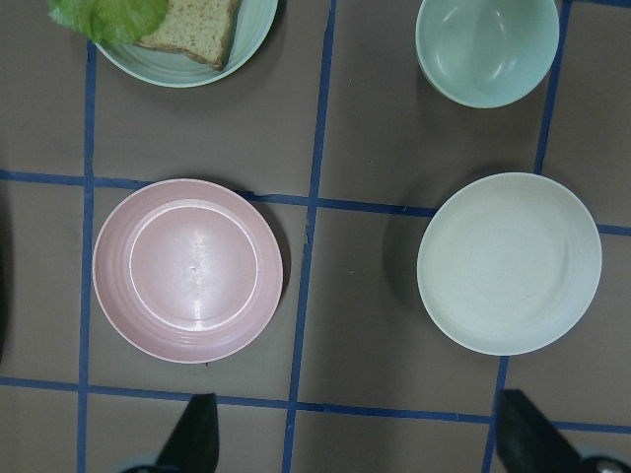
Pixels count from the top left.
Give me the depth of the spot at pixel 438,292. Measure in mm. 510mm.
Of the spot at pixel 195,47 and the spot at pixel 8,436, which has the smaller depth? The spot at pixel 195,47.
Where along the depth axis is the spot at pixel 337,75, counting from the camera, in mm? 485mm.
Does the spot at pixel 404,308 appear deeper in the image than the spot at pixel 209,445? Yes.
Camera-to-spot at pixel 329,366 range, in mm? 534mm.
Between the spot at pixel 8,436 and the spot at pixel 438,292, how far is it, in mm? 535mm.
What distance is there between the spot at pixel 195,47 and the spot at pixel 337,75, in mm? 146mm.
